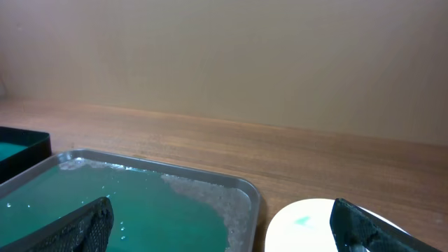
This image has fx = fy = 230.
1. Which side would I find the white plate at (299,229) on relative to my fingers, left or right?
right
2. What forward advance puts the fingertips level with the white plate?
14.5 cm
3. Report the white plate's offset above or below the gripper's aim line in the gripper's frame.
down 18.1 cm
